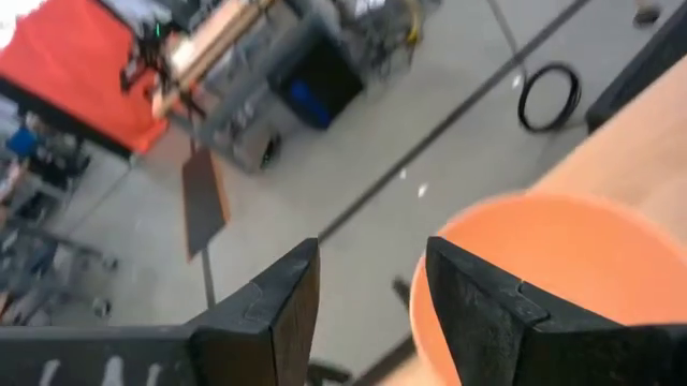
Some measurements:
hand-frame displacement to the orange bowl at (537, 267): right by 4.7 inches, down by 2.7 inches, forward by 4.2 inches
